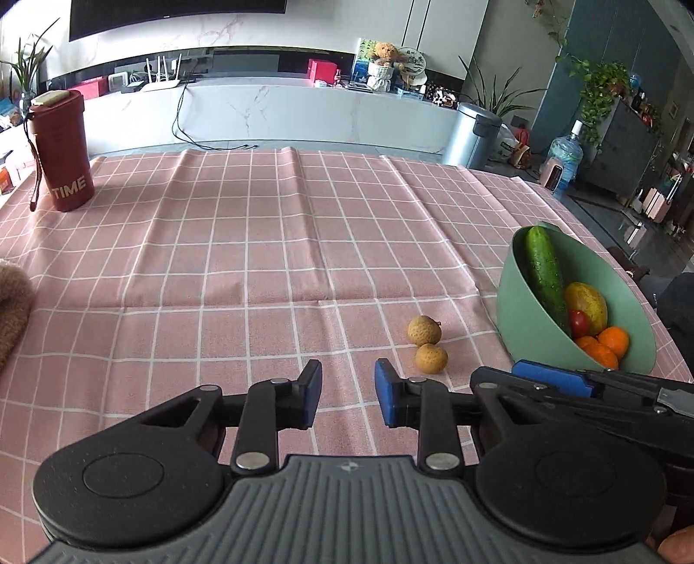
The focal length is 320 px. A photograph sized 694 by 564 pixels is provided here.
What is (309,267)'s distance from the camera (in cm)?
30.9

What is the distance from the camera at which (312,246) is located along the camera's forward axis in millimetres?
331

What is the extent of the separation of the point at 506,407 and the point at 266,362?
0.598 ft

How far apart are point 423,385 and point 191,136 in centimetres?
171.7

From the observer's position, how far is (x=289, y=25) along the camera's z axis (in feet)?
4.169

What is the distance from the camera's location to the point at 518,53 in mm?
1565

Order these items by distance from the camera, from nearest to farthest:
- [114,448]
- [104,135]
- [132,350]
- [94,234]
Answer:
[114,448] < [132,350] < [94,234] < [104,135]

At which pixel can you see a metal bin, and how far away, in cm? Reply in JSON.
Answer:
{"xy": [473, 135], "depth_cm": 141.5}

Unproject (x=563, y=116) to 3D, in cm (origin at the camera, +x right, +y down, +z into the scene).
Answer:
(178.9, -144.1, 195.7)

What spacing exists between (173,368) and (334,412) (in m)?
0.123

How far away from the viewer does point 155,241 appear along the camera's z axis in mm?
297

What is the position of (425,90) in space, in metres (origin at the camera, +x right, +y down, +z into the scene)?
(0.458, -1.184, 1.615)

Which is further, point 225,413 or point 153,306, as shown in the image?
point 153,306

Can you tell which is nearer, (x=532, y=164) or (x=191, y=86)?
(x=191, y=86)

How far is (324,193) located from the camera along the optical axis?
0.419m

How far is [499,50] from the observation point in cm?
154.5

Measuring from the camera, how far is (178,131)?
1.331 metres

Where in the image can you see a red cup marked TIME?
[63,152]

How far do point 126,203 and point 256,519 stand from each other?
1.413 feet
